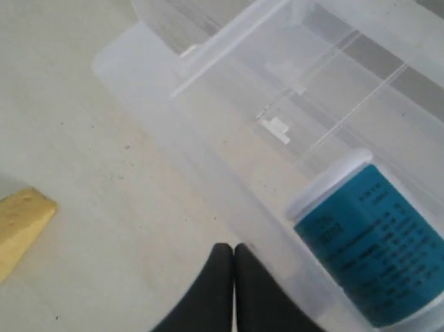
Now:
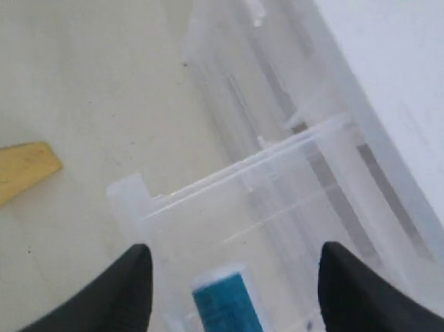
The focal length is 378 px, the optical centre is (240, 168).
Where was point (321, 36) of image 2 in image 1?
out of view
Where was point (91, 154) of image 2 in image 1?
[83, 180]
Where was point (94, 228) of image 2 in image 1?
[119, 262]
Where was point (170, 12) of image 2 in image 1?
out of view
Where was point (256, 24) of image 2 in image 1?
out of view
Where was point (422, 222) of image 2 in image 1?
out of view
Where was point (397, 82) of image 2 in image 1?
out of view
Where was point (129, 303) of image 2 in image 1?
on the gripper
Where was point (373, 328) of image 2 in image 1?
on the gripper
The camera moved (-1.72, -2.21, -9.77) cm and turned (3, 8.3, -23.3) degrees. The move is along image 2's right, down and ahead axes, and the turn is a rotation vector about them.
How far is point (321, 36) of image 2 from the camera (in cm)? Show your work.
Same point in image 1: out of view, so can't triangulate
Depth by eye ≈ 22.4 cm
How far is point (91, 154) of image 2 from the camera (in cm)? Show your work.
Same point in image 1: (83, 180)
Lens distortion: small
Without the rotation = (83, 180) rotated by (-3, -8.3, 23.3) degrees = (21, 122)
Disparity in x = 21 - 91 = -70 px
Pixels from centre = 21 - 240 = -219 px
Depth = (focal length × move right - pixels from centre × move ahead) / disparity = (378 × (-1.72) - (-219) × (-9.77)) / (-70) = (-650.16 - 2139.63) / (-70) = -2789.79 / (-70) = 39.9 cm
